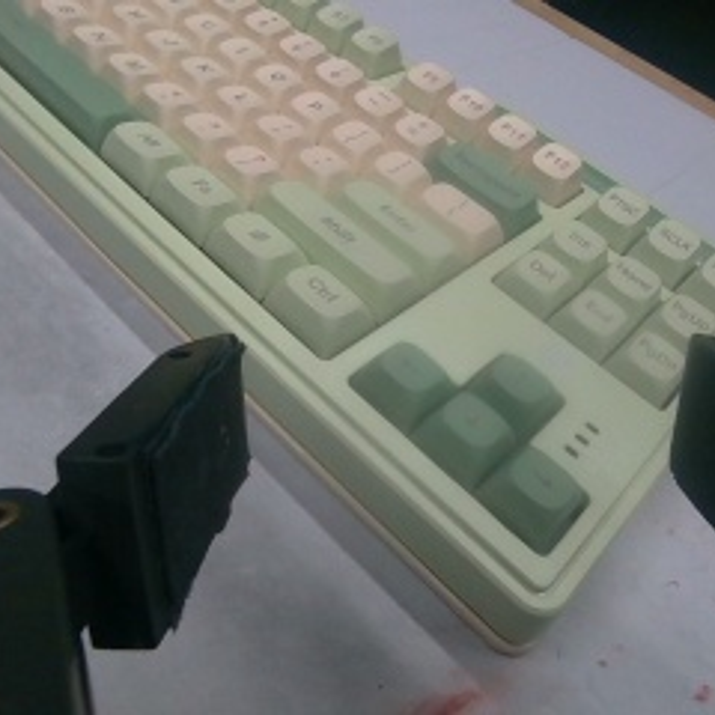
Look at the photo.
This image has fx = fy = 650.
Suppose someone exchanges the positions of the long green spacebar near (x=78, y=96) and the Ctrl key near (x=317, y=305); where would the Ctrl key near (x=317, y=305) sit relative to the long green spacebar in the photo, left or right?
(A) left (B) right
A
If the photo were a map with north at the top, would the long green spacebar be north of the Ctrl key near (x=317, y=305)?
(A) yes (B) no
A
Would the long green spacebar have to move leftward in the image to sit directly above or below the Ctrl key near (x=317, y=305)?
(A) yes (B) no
B
